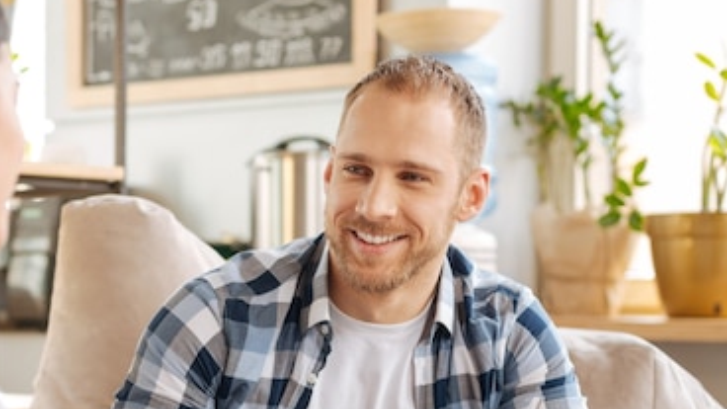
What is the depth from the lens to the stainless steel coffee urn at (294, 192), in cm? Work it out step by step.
Edges: (290, 136), (290, 242)
True size across the view ~ 27.9 cm
Size in the image = 242 - 136 = 106 px
Focal length ~ 1550 px
Depth = focal length * true size / size in the image = 1550 * 27.9 / 106 = 408.0 cm
